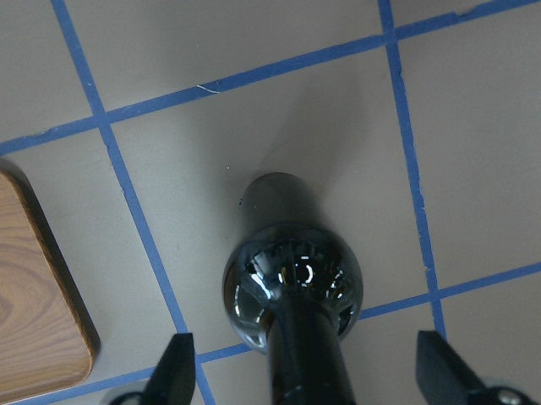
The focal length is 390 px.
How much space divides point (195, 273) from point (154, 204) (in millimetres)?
74

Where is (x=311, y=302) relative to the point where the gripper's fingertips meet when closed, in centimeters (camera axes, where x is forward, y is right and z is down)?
(0.9, 0.4, -1.5)

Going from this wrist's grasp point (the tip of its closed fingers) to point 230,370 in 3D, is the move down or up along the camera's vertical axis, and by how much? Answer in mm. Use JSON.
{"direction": "down", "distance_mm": 110}

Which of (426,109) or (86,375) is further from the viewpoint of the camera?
(86,375)

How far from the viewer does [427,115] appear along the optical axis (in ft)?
1.08

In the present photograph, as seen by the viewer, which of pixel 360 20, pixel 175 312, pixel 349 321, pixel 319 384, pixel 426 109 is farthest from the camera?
pixel 175 312

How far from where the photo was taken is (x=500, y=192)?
351 millimetres

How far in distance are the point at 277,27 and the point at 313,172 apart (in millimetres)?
120

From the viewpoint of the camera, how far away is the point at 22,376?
14.84 inches

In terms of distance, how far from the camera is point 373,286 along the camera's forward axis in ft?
1.22

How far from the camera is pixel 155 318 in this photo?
36.9cm

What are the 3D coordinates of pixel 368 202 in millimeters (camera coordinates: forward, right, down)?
(348, 84, 1)

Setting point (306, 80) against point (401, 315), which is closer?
point (306, 80)

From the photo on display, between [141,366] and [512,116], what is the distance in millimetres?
411

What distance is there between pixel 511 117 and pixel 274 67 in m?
0.21

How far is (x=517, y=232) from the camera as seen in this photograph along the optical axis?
0.36 m

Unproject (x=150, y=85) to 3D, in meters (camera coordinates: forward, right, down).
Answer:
(0.313, -0.099, -0.093)

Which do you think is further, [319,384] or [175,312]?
[175,312]

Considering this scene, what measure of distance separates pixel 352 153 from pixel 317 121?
0.04 meters

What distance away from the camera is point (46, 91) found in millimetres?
310

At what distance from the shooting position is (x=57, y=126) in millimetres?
318

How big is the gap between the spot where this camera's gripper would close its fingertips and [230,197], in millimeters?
197

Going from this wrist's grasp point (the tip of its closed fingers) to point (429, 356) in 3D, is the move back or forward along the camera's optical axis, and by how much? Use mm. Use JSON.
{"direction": "back", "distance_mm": 25}

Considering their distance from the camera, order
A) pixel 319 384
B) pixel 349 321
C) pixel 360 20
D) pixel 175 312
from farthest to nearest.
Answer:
pixel 175 312, pixel 360 20, pixel 349 321, pixel 319 384

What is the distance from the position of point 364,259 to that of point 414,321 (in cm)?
8.5

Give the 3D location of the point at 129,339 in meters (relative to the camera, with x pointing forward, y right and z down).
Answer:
(0.373, -0.138, 0.132)

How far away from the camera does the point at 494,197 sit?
1.157 ft
